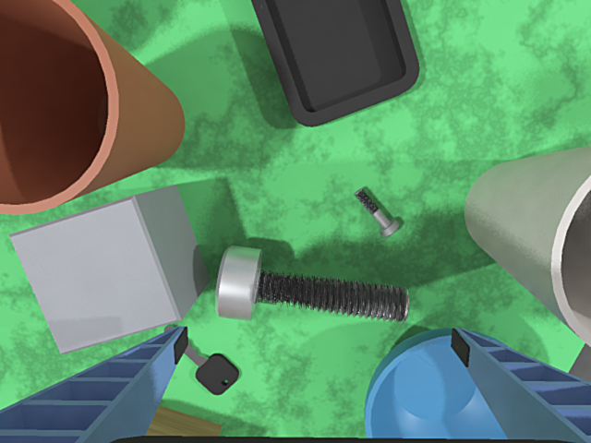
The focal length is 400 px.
Find the real distance, not the image one, between the block at (114,269) and the bolt at (300,291).
=> 3.5 inches
What's the depth of the tray at (338,54) in this frame?
=> 8.0 inches
How far is the tray at (338,54) from the surface at (475,108)?
=> 3.1 inches
Nearer to camera: the bowl at (428,393), or the cup at (536,226)?
=> the cup
Quick one: depth of the key at (211,369)?
=> 9.3 inches
Which is closer to where the photo was taken from, the bolt at (300,291) or the block at (114,269)?
=> the block
